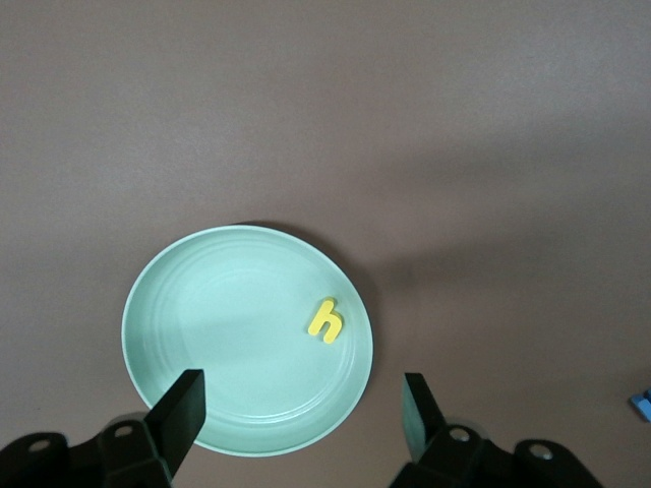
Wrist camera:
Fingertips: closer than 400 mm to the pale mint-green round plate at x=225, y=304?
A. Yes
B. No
A. Yes
